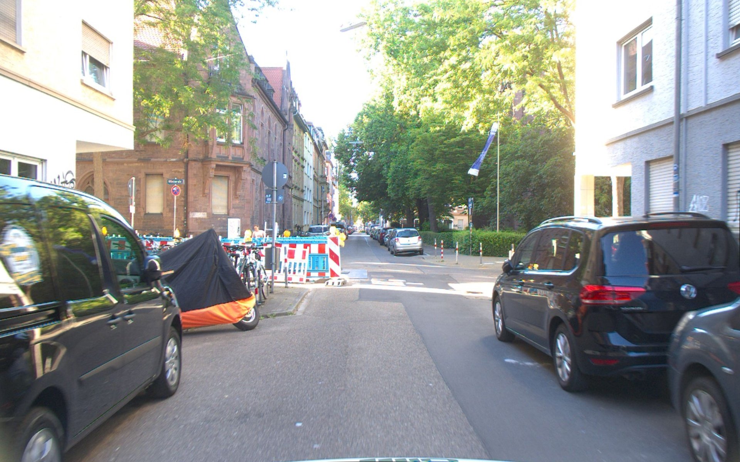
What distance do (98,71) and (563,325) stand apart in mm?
13650

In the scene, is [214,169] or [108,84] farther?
[214,169]

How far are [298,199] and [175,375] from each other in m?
57.7

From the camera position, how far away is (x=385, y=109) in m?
53.7

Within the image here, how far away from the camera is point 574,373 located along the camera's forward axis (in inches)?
238

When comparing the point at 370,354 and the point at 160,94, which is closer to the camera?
the point at 370,354

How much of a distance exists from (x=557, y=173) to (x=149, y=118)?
20305mm

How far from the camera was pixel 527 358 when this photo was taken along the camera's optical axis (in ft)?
24.6

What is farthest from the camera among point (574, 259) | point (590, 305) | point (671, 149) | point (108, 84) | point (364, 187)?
point (364, 187)

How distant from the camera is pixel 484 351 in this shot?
26.1 feet

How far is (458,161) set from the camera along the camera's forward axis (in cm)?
4315

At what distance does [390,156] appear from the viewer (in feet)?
174

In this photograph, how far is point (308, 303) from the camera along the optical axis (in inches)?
494

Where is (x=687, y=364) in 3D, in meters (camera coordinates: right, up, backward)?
(2.16, -0.91, -4.31)

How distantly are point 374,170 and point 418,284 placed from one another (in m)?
48.2

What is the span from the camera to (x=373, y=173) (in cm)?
6425

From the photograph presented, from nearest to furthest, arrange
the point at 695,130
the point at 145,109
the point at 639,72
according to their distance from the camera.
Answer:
the point at 695,130
the point at 639,72
the point at 145,109

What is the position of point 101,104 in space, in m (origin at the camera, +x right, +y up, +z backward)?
(-6.58, 2.82, -14.93)

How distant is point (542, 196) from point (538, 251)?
2776 centimetres

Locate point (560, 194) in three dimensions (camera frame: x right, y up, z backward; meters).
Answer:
(9.51, 1.62, -32.07)

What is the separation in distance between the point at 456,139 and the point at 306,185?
32267mm

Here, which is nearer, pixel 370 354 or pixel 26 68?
pixel 370 354

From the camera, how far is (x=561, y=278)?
6.14 m
